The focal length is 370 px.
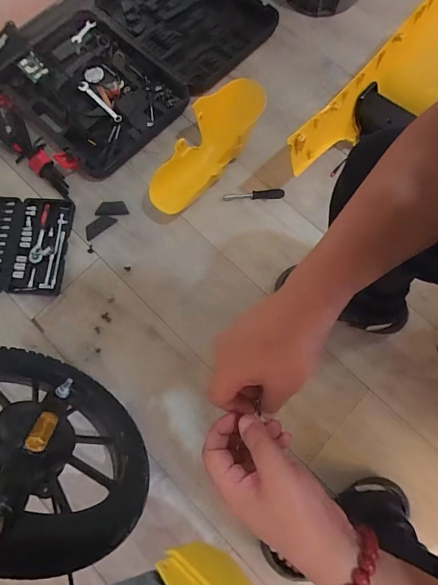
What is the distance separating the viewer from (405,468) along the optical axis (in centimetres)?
75.8

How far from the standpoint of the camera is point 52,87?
85.4 centimetres

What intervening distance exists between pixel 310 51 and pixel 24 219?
2.850ft

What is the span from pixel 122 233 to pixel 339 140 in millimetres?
544

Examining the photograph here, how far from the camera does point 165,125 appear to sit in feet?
2.928

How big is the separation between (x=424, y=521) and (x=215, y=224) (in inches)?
28.30

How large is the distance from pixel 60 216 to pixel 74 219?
0.100 feet

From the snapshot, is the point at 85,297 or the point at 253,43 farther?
the point at 253,43

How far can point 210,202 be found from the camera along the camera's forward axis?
86.3 cm

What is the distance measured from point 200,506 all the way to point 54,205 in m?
0.697

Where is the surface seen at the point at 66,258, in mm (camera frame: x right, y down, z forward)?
(-341, -76, 820)

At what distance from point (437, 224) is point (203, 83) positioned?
2.604ft

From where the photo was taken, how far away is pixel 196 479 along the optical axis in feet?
2.446

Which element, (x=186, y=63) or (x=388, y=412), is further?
(x=186, y=63)

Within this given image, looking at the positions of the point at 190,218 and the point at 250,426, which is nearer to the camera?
the point at 250,426

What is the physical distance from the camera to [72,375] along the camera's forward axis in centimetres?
71.5

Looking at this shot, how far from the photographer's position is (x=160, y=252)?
0.838m

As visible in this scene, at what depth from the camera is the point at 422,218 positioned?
1.014 ft

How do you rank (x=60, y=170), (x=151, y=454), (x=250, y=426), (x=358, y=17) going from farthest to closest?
(x=358, y=17) → (x=60, y=170) → (x=151, y=454) → (x=250, y=426)

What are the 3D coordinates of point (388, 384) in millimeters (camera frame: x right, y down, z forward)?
(350, 187, 793)

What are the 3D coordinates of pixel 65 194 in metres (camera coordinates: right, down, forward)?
(-0.359, -0.228, 0.845)

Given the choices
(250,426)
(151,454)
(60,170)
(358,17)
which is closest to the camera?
(250,426)

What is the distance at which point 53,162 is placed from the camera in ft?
2.747
